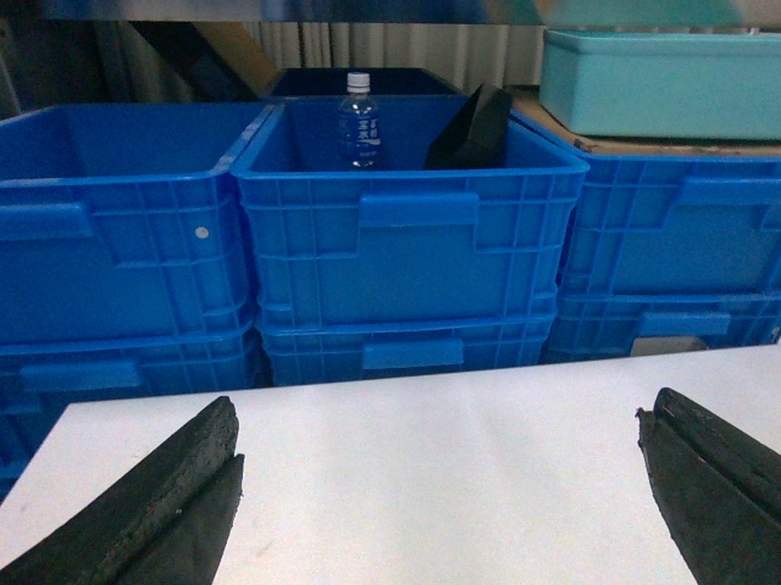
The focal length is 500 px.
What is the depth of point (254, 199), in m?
0.416
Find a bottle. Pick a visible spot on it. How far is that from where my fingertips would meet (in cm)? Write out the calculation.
Where the fingertips would meet: pixel (442, 413), depth ≈ 10.0 cm
Bottle: pixel (359, 122), depth ≈ 70.5 cm
Ahead = object depth - fingertip depth = 70.5 - 10.0 = 60.5 cm
Right of the fingertips ≈ -6.7 cm
Down from the fingertips ≈ -28.1 cm
Straight-line distance = √(ahead² + right² + down²) = √(60.5² + (-6.7)² + (-28.1)²) = 67.0 cm
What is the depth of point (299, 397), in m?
0.480
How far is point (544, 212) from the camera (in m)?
0.454
